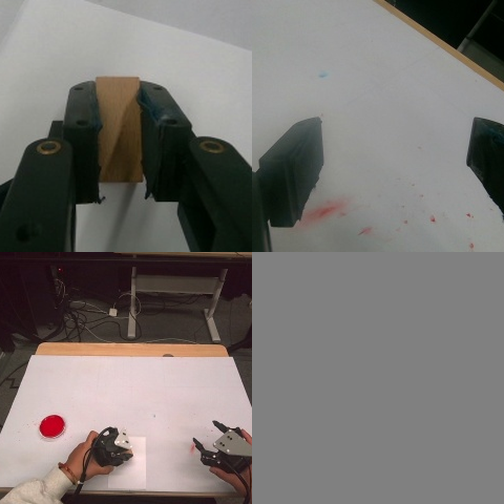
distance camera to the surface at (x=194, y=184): 75 mm
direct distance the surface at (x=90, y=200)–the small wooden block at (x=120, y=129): 28 mm
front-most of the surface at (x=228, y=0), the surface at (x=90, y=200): the surface at (x=90, y=200)
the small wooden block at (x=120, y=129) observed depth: 101 mm
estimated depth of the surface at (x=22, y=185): 61 mm
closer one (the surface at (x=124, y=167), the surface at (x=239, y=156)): the surface at (x=239, y=156)
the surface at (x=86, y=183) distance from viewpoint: 84 mm
